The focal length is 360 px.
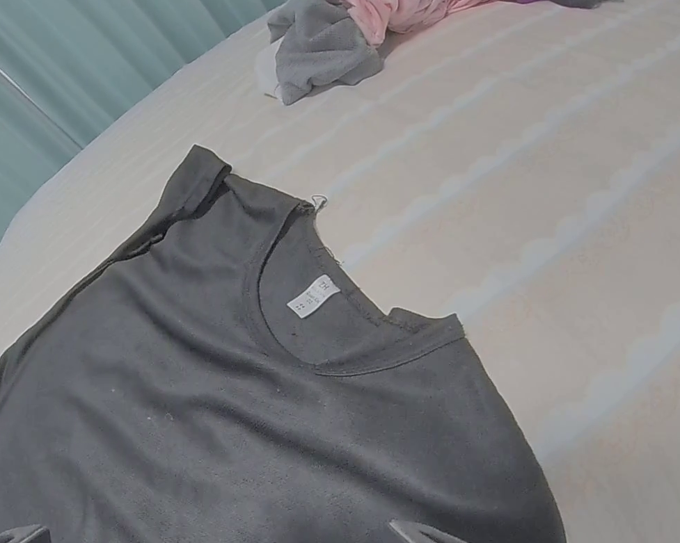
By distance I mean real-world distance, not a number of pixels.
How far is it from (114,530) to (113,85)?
5.347 feet

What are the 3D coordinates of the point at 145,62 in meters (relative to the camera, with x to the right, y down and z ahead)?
(-0.697, -0.890, 1.252)

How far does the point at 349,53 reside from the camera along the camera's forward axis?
1.363 ft

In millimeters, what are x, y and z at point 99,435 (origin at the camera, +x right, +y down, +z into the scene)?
(-173, 119, 205)

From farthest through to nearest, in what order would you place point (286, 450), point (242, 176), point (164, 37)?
point (164, 37) → point (242, 176) → point (286, 450)

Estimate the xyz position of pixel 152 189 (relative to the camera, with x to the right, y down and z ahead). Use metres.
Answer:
(-0.249, -0.125, 0.458)

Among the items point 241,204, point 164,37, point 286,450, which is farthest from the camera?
point 164,37

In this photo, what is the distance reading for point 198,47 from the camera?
1315 millimetres

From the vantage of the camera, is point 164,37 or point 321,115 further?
point 164,37

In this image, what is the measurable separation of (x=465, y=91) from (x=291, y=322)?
0.888 feet

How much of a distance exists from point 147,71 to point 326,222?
1466 millimetres

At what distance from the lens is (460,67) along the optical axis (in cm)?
37.0

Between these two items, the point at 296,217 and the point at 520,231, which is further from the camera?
the point at 296,217

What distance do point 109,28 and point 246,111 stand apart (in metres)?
1.194

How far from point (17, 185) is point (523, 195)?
1.915 metres

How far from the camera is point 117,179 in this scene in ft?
1.917

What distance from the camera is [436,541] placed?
0.077m

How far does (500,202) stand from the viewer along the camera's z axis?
239 mm

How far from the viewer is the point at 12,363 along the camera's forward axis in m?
0.314

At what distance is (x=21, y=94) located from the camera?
1.065 meters

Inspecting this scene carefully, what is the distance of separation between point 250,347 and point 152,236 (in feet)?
0.679

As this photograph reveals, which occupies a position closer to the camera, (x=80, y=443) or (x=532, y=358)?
(x=532, y=358)

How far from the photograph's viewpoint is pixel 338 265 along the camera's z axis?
0.246 m
